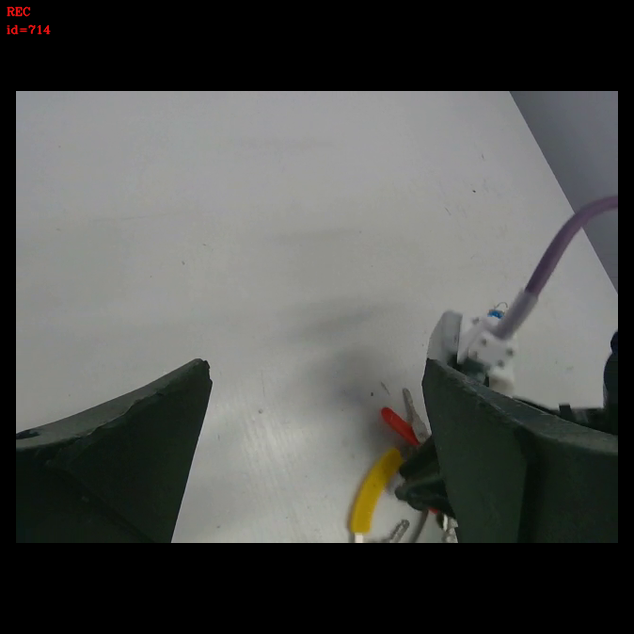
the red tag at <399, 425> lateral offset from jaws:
8 cm to the right
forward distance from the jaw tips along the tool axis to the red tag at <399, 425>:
6 cm
